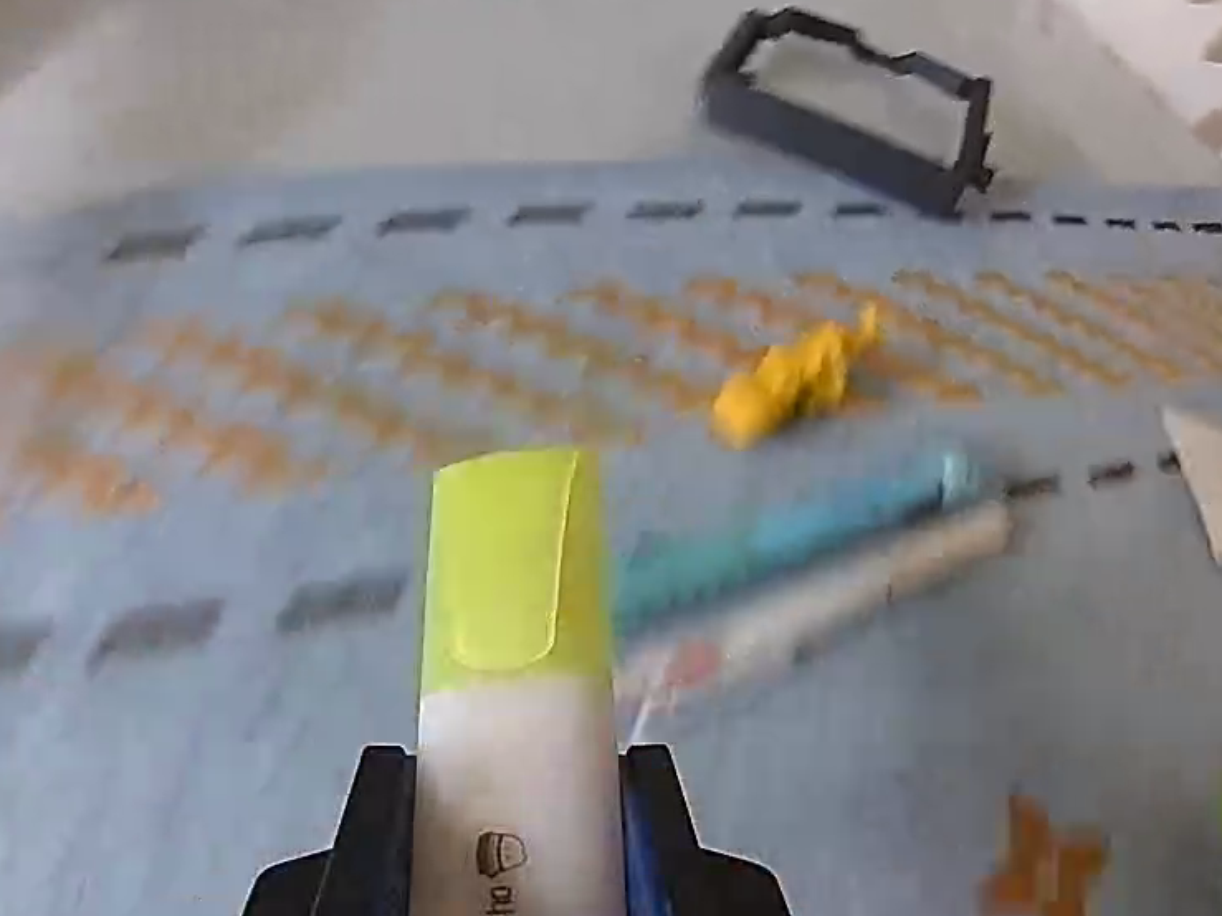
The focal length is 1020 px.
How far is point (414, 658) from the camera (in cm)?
21.1
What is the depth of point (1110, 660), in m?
0.240
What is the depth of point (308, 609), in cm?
21.4
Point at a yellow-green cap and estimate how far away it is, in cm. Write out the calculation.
Position in the image: (515, 528)
Edge pixels: (428, 574), (606, 566)
Span in the image = √((606 - 428)² + (574 - 566)²) = 178 px
Real span ≈ 2.3 cm
Depth = focal length × real span / span in the image = 1020 × 2.3 / 178 = 13.2 cm
